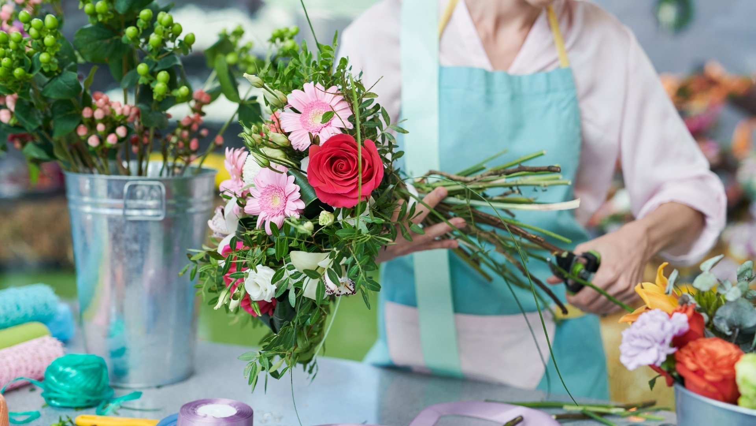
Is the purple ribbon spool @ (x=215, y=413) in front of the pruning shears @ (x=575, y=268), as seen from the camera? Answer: yes
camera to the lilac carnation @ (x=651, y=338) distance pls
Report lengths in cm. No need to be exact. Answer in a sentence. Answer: The range from the camera to the lilac carnation @ (x=651, y=338) is 80 cm.
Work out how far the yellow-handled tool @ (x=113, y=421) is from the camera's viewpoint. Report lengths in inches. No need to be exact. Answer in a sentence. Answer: In this image, the depth of the yellow-handled tool @ (x=113, y=421) is roughly 39 in.
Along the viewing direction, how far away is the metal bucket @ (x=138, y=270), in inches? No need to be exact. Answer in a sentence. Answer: Relative to the camera, the metal bucket @ (x=138, y=270) sits at a depth of 43 in.
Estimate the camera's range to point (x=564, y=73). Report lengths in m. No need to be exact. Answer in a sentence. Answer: The z-distance from the camera to point (x=564, y=73) is 1.30 m.
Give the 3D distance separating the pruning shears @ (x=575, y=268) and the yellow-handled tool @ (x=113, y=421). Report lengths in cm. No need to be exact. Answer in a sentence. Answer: Taking depth into account, the pruning shears @ (x=575, y=268) and the yellow-handled tool @ (x=113, y=421) are 56 cm apart.
